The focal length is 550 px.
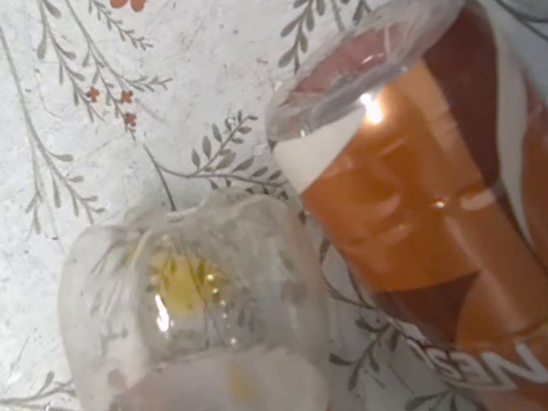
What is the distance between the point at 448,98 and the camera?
0.111 m

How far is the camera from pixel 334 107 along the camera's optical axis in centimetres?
11.4

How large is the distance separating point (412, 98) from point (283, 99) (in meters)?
0.044

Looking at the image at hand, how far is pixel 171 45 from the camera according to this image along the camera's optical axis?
0.160m

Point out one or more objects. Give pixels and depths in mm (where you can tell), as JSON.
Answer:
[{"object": "orange-label bottle", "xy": [191, 333]}, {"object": "brown bottle", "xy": [461, 266], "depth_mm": 121}]

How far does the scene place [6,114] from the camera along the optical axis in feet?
0.497

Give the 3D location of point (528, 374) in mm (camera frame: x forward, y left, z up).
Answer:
(133, -54, -33)

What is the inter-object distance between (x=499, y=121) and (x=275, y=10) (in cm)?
7.8

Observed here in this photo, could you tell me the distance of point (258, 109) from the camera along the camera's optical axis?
0.551 ft

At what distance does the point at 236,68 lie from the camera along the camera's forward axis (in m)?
0.165

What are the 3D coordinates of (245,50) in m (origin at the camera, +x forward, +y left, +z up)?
(0.165, 0.009, 0.045)

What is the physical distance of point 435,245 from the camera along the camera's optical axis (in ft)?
0.392

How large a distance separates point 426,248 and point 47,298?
108 mm

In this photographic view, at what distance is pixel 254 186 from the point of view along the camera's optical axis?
0.558 feet
